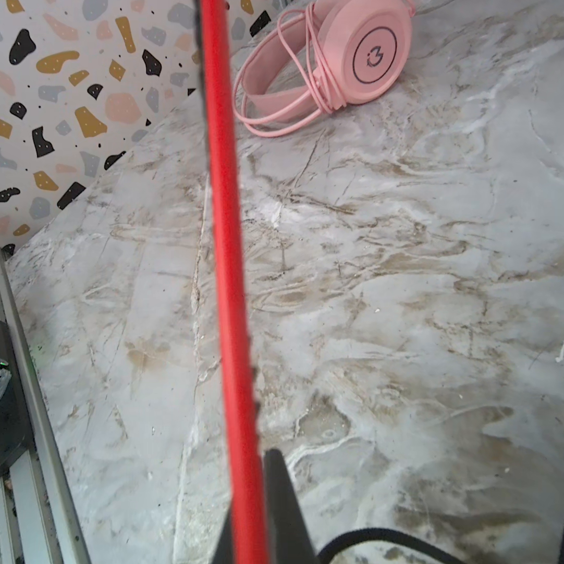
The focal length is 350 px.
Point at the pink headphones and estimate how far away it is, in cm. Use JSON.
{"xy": [352, 27], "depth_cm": 34.5}
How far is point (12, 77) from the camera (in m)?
0.53
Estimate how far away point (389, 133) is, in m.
0.37
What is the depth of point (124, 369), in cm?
33.6
